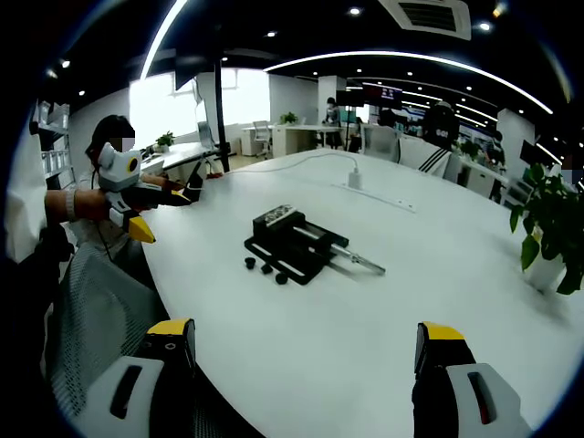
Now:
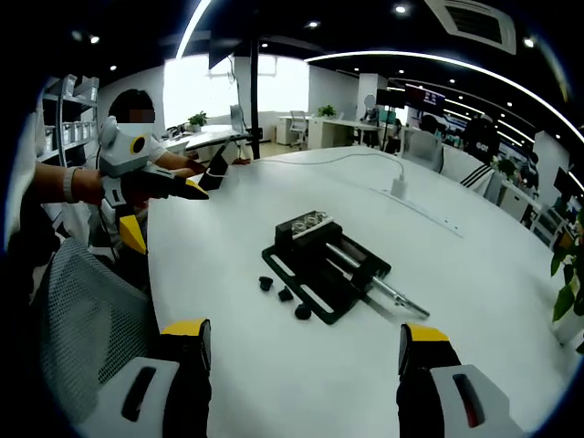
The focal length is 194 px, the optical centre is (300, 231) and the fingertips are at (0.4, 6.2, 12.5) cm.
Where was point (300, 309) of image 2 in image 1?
[278, 276]
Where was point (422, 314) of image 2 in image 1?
[379, 270]
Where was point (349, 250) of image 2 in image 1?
[312, 230]
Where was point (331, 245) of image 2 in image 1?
[298, 228]
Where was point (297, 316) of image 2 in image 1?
[277, 281]
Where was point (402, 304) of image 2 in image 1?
[357, 261]
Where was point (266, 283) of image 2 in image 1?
[251, 262]
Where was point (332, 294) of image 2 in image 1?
[303, 263]
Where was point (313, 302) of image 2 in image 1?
[289, 271]
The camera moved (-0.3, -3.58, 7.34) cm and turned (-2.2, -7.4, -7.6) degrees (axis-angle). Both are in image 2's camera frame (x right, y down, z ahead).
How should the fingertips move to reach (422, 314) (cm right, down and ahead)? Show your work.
In image 1: (379, 270)
Lens distortion: too large to triangulate
Depth: about 19.6 cm
Right of the camera: about 15.5 cm
Down from the camera: about 10.6 cm
Offset = (right, down, depth) - fingertips = (15.5, 10.6, 19.6) - (0.4, 6.2, 12.5) = (15.1, 4.4, 7.1) cm
Between the fingers? no
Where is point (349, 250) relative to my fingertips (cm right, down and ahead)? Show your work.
In image 1: (312, 230)
Lens distortion: small
Corrected for the turn = (312, 230) rotated by (2.2, 7.4, 7.6) degrees = (338, 226)
Shift in y = 226 - 250 = -24 px
Pixels from centre = 226 - 231 = -5 px
Depth = (focal length * move down - pixels from centre * move ahead) / shift = (194 * (-3.58) - (-5) * 7.34) / (-24) = (-694.52 - (-36.7)) / (-24) = -657.82 / (-24) = 27.4 cm
Right of the camera = (x - centre x) * depth / focal length = (349 - 300) * 27.4 / 194 = 6.9 cm
Down from the camera = (y - centre y) * depth / focal length = (250 - 231) * 27.4 / 194 = 2.7 cm
Offset = (right, down, depth) - fingertips = (6.9, 2.7, 27.4) - (0.4, 6.2, 12.5) = (6.5, -3.5, 14.9) cm
Between the fingers? no
